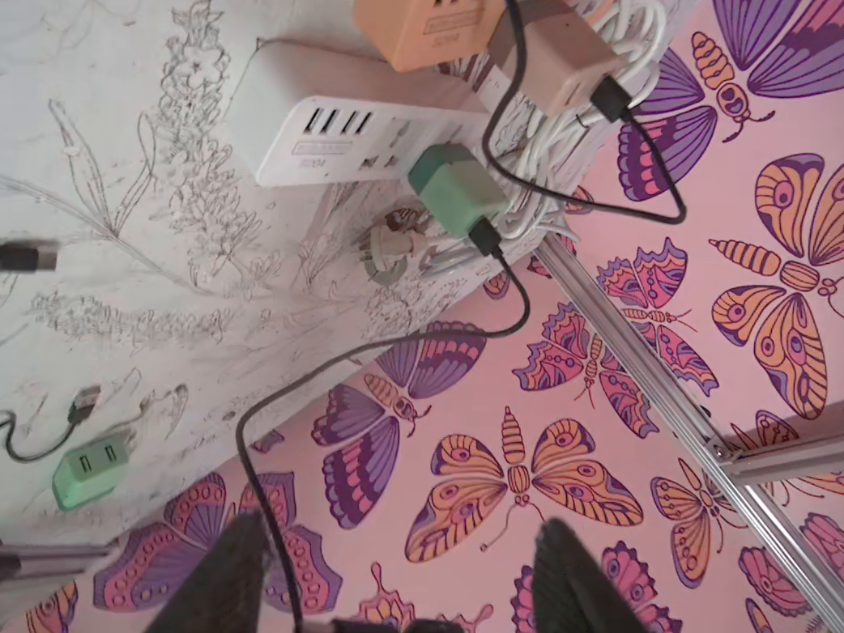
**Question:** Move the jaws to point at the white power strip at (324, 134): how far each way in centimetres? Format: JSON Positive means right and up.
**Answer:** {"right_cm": -3.4, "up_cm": 1.9}

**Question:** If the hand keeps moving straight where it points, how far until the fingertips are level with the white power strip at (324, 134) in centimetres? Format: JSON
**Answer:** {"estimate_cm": 16.8}

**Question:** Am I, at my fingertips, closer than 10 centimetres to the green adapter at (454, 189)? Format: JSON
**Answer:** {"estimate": false}

